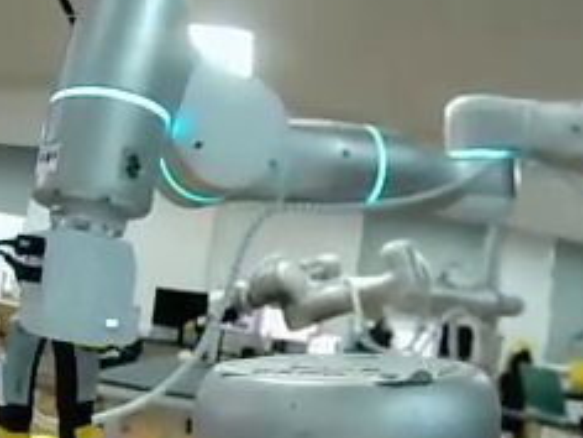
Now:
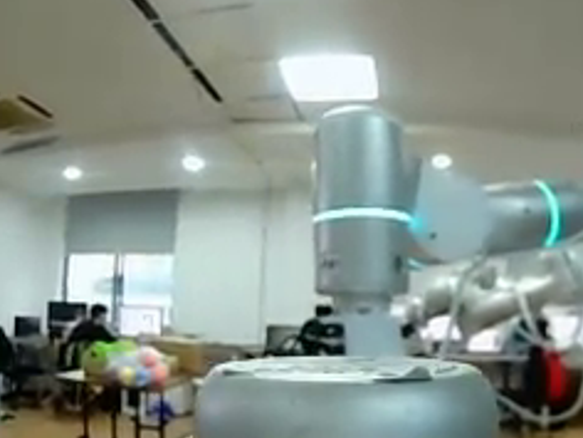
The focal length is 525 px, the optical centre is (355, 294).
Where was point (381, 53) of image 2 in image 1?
[262, 28]
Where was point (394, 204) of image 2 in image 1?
[150, 92]
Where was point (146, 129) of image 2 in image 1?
[17, 78]
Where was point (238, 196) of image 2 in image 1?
hidden
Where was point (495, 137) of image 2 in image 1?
hidden
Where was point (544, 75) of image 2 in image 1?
[426, 81]
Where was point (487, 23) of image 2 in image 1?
[377, 16]
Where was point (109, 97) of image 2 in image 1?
out of view
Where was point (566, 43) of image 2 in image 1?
[456, 50]
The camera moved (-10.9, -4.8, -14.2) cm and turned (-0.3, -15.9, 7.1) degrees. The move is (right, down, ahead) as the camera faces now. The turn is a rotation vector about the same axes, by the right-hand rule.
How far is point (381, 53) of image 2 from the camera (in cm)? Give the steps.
Match in image 1: (262, 28)
Lens distortion: too large to triangulate
Depth by eye ≈ 293.5 cm
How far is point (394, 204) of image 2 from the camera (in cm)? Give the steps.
Match in image 1: (150, 92)
Lens distortion: too large to triangulate
Depth by eye ≈ 50.2 cm
